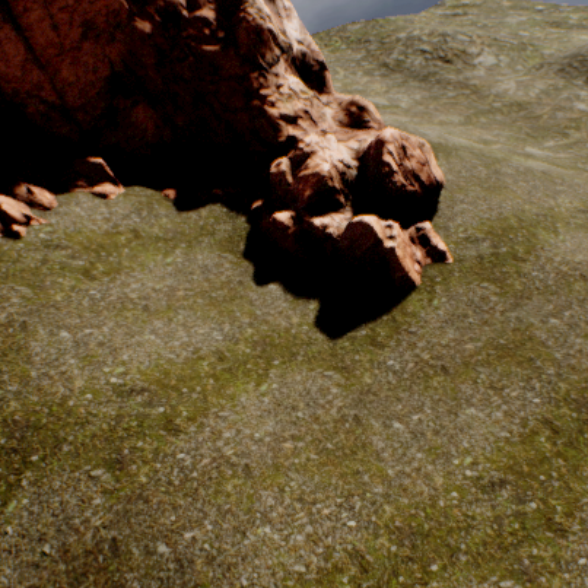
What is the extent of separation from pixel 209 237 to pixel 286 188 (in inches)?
64.0

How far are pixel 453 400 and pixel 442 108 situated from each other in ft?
71.2

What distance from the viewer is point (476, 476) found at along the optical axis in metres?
5.08

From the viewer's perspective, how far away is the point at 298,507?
4.76 metres

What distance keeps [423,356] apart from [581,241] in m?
4.16

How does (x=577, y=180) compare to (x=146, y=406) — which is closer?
(x=146, y=406)

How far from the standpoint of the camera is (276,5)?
11055 mm

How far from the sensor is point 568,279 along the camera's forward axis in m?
7.25

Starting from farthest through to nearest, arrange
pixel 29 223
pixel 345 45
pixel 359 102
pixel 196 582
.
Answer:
pixel 345 45 → pixel 359 102 → pixel 29 223 → pixel 196 582

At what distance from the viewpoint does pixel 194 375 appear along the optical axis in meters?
6.05

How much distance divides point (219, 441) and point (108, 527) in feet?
4.63

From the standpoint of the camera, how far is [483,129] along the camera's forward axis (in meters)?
21.8

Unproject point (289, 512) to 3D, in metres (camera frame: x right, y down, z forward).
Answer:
(-0.04, 2.35, 4.71)

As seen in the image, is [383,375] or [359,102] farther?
[359,102]

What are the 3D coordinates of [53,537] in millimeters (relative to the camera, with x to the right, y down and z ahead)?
(-2448, 2503, 4613)

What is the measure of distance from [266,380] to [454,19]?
43.5 m

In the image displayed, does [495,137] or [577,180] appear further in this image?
[495,137]

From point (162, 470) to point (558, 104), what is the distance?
26.2 metres

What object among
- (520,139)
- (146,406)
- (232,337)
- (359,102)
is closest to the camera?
(146,406)

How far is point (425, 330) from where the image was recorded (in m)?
6.75

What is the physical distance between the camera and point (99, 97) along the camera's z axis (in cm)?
943

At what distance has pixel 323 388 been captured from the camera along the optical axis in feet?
19.7

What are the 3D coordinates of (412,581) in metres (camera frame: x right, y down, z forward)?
(1.19, 2.89, 4.24)
